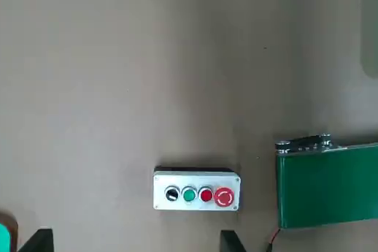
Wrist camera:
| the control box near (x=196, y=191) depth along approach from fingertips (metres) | 0.388 |
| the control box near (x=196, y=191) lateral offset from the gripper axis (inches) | right by 3.3 |
